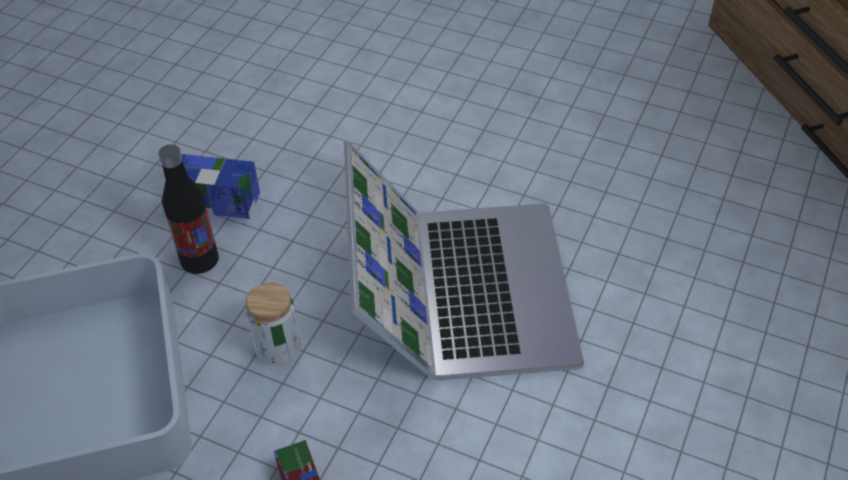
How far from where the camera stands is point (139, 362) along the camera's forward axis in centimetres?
146.8

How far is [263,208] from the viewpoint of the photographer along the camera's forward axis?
5.477ft

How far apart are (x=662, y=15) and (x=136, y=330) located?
116.0 centimetres

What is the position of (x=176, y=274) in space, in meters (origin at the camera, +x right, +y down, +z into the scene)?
(-0.382, 0.053, 1.580)

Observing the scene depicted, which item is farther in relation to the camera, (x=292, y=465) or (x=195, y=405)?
(x=195, y=405)

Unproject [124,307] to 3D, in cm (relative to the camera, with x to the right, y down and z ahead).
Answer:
(-44.9, 10.1, 153.5)

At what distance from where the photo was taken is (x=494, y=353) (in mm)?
1456

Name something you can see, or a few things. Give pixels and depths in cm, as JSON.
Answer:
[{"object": "bottle", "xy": [187, 215], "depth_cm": 148.3}, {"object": "jar", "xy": [273, 323], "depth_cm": 139.1}]

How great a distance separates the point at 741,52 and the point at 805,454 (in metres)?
0.811

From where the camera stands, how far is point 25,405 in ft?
4.672

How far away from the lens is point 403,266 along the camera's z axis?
4.901 ft

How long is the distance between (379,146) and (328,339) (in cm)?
41.2

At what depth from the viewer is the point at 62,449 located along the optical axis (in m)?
1.376

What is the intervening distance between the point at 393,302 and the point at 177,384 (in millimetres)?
308

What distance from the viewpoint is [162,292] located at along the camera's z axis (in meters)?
1.448

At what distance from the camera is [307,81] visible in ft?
6.170

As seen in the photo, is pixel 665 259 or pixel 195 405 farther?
pixel 665 259

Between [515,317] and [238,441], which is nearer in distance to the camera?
[238,441]
